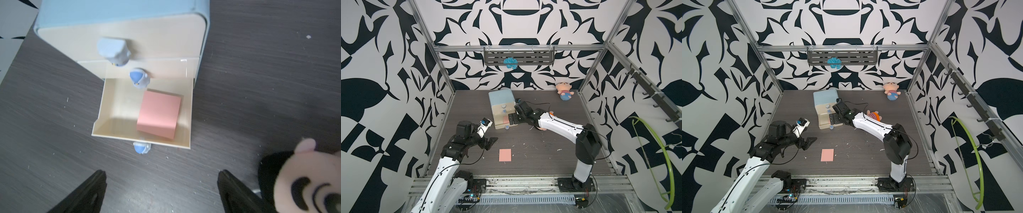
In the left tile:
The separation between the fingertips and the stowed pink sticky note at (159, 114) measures 5.5 in.
